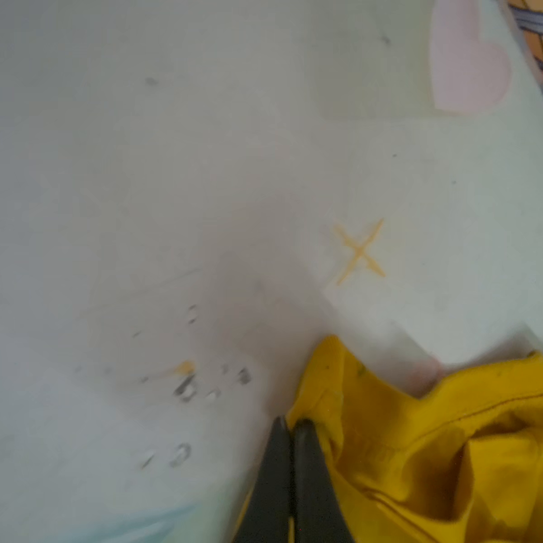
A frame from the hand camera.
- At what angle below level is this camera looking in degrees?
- 72 degrees.
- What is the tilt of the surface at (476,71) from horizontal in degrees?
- 1 degree.
